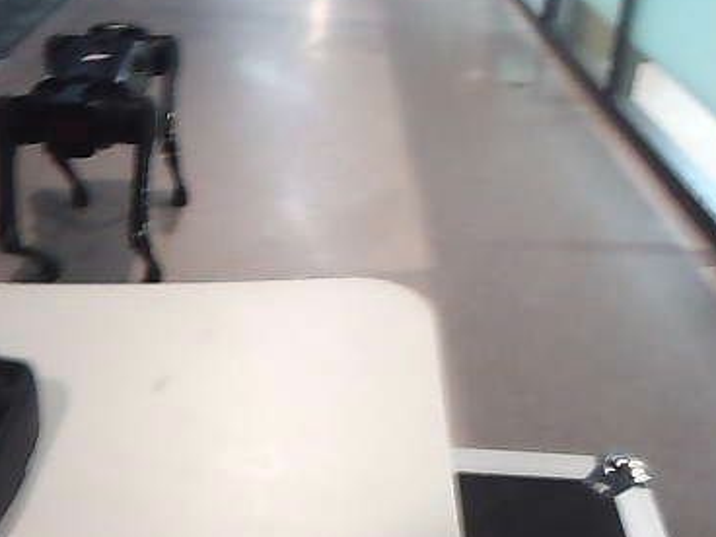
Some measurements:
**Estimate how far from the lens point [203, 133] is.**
From the viewpoint of this photo, point [203, 133] is 2858 millimeters away.

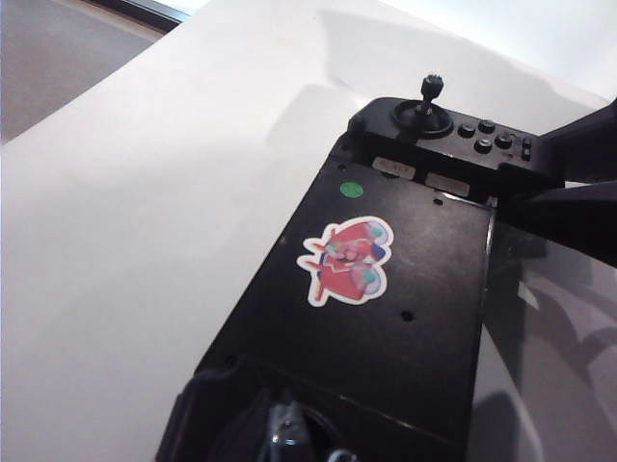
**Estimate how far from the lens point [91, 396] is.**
From the viewpoint of this photo, point [91, 396] is 140 millimeters away.

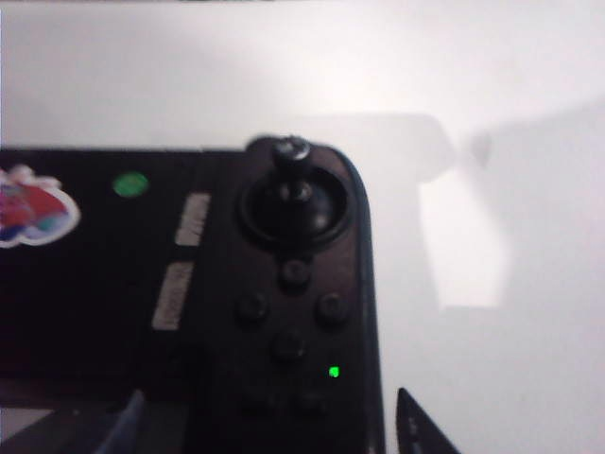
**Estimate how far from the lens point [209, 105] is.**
From the viewpoint of this photo, point [209, 105] is 191 millimeters away.

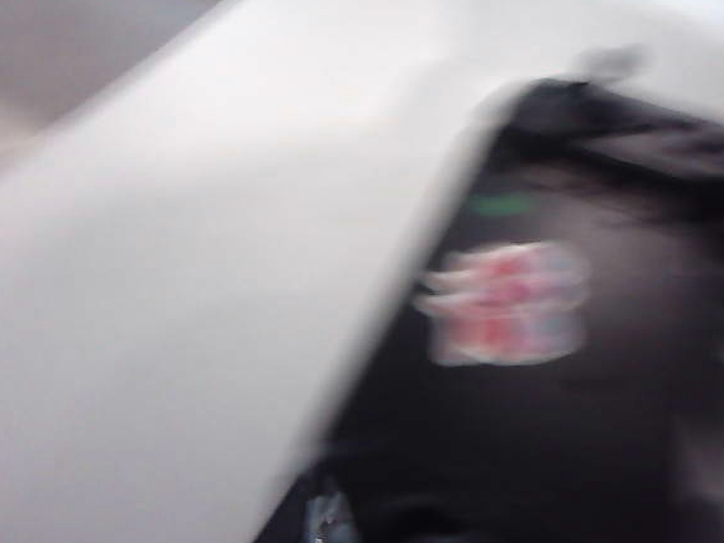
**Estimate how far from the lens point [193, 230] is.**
From the viewpoint of this photo, point [193, 230] is 188 millimeters away.

